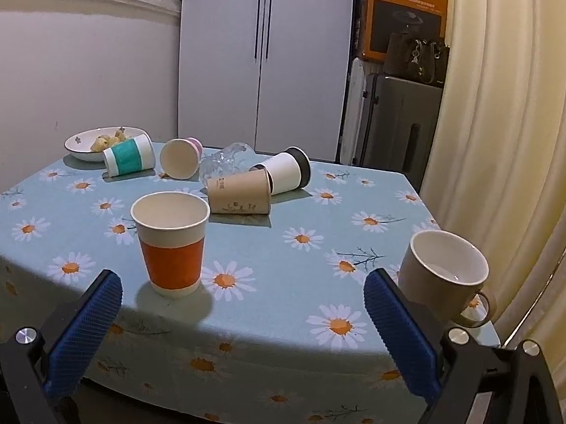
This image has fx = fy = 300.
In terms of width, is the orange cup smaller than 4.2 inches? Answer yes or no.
yes
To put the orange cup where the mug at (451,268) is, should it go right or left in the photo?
right
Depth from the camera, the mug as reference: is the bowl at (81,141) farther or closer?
farther
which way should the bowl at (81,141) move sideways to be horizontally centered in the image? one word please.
right
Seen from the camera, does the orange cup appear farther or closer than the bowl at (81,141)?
closer
